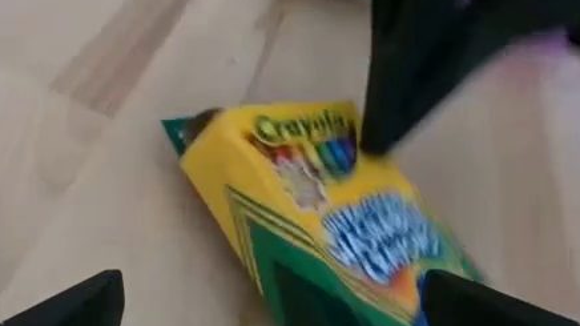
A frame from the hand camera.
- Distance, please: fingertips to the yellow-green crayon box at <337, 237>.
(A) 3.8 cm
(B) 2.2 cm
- A
